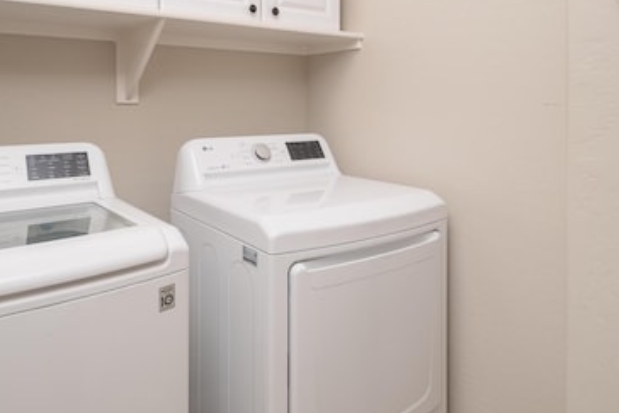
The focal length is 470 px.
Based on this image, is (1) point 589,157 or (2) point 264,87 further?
(2) point 264,87

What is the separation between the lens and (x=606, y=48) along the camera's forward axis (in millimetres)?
1218

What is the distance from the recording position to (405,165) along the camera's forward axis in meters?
1.86

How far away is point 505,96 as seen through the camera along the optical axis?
151 centimetres

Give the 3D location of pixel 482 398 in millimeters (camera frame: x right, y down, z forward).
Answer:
(571, 633, 1734)

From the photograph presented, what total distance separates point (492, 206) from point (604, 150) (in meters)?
0.41

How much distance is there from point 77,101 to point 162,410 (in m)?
1.15

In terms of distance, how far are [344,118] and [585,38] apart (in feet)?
3.40

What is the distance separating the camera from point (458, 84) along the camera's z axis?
163 cm

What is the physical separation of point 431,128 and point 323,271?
771 millimetres

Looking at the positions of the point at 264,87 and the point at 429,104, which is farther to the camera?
the point at 264,87

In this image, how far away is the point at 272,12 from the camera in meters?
1.73

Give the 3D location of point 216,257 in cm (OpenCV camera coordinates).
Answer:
(-29, 15, 143)

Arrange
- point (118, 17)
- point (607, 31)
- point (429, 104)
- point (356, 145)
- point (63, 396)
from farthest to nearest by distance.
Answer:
1. point (356, 145)
2. point (429, 104)
3. point (118, 17)
4. point (607, 31)
5. point (63, 396)

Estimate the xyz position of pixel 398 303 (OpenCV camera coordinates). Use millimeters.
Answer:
(258, 279, 1474)

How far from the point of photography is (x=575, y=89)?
129cm

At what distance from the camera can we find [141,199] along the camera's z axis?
6.18ft

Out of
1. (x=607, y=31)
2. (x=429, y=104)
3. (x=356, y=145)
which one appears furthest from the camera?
(x=356, y=145)

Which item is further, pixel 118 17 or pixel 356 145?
pixel 356 145

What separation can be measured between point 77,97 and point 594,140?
5.49 ft

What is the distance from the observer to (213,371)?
1491 millimetres

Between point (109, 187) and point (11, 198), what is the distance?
11.1 inches

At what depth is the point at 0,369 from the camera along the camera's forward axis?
876mm
